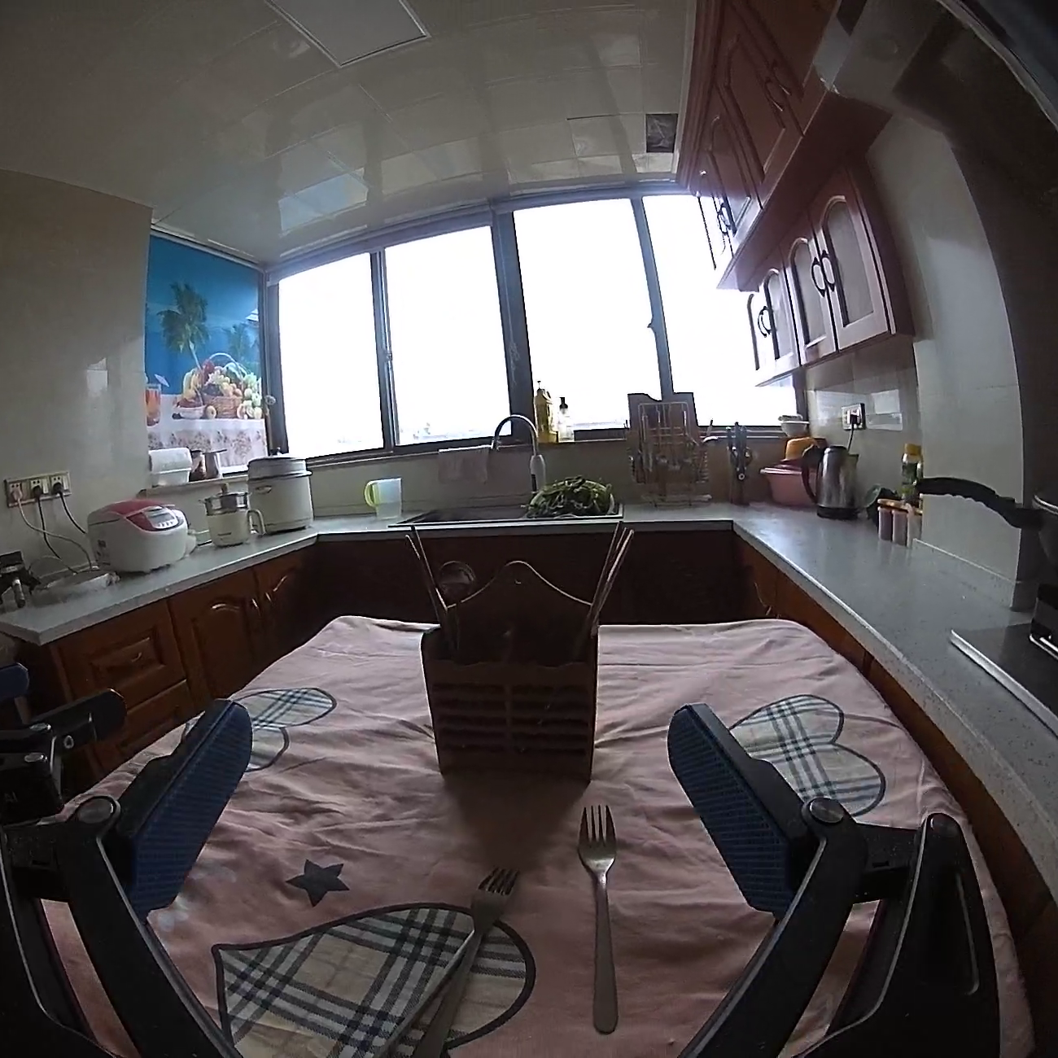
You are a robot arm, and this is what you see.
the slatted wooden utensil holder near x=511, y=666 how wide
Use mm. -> around 143 mm
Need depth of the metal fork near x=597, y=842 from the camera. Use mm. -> around 320 mm
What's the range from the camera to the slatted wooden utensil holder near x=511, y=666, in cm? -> around 39.8 cm
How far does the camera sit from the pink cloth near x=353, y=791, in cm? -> around 41.5 cm
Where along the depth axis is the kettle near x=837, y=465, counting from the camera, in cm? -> around 119.2 cm
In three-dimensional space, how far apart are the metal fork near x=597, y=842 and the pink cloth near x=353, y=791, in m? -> around 0.220 m
